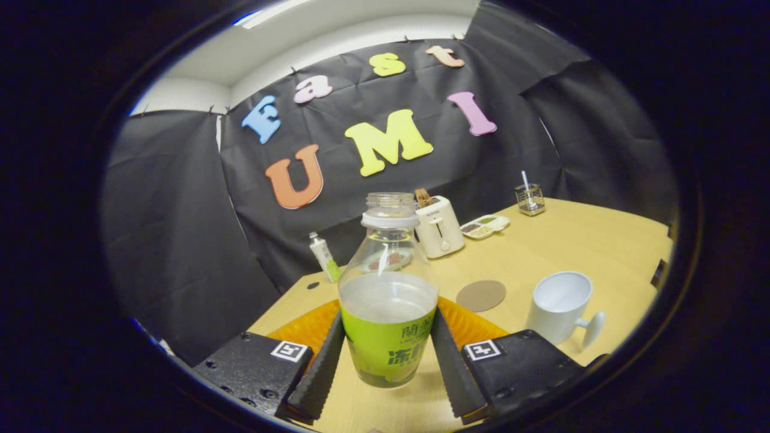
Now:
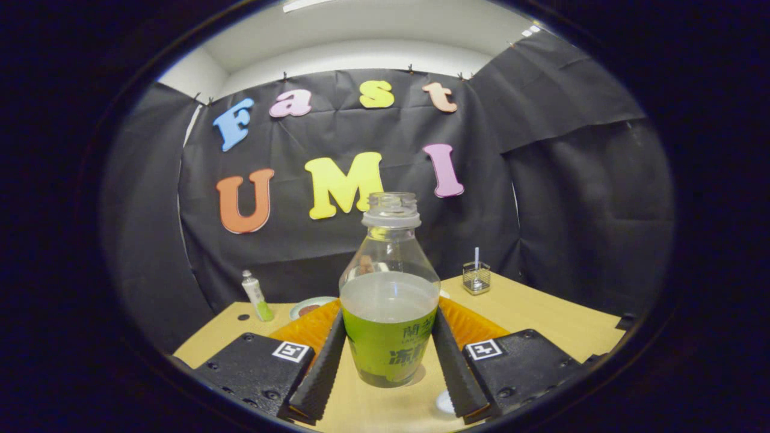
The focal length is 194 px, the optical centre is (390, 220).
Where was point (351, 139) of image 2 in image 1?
[379, 103]
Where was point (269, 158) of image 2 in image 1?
[309, 136]
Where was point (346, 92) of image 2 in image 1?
[359, 68]
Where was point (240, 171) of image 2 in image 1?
[284, 154]
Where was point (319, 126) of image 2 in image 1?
[346, 99]
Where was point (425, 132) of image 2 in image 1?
[444, 85]
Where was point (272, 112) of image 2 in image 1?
[296, 99]
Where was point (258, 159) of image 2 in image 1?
[299, 140]
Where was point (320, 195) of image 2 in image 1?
[367, 154]
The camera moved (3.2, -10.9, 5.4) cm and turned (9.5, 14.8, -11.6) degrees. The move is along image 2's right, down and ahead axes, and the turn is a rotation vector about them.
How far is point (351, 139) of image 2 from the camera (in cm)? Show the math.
Match in image 1: (379, 103)
Lens distortion: too large to triangulate
Depth by eye ≈ 75.1 cm
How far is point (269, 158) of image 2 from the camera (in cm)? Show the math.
Match in image 1: (309, 136)
Lens distortion: too large to triangulate
Depth by eye ≈ 66.1 cm
